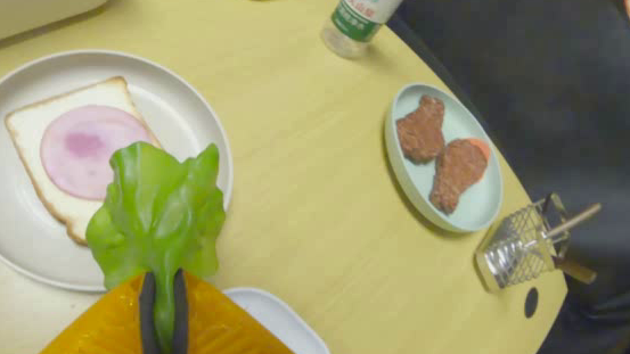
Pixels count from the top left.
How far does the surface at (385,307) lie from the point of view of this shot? ~33.0 cm
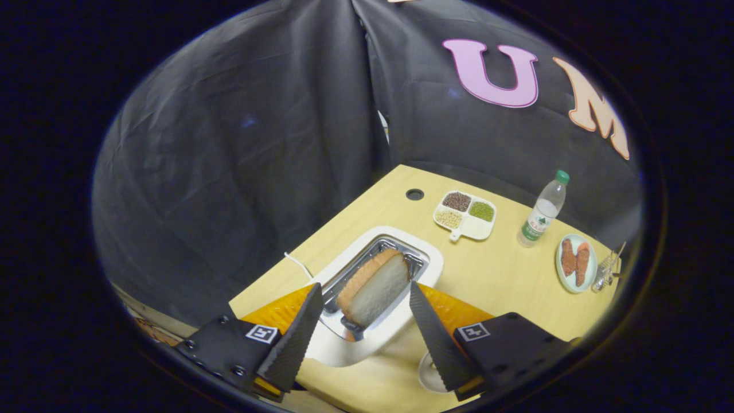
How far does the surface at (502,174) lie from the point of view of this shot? ~49.3 cm
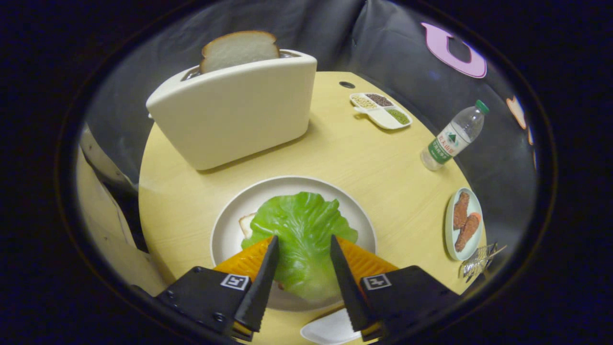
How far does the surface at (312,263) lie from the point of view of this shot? ~11.8 cm
